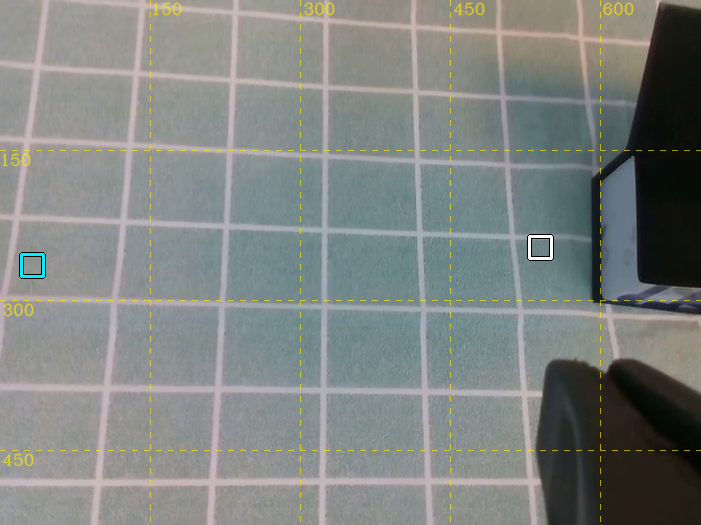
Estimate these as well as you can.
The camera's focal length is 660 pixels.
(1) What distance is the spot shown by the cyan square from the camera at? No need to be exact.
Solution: 31 centimetres
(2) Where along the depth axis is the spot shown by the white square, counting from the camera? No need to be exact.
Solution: 34 centimetres
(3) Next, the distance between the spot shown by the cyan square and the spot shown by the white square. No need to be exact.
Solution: 25 centimetres
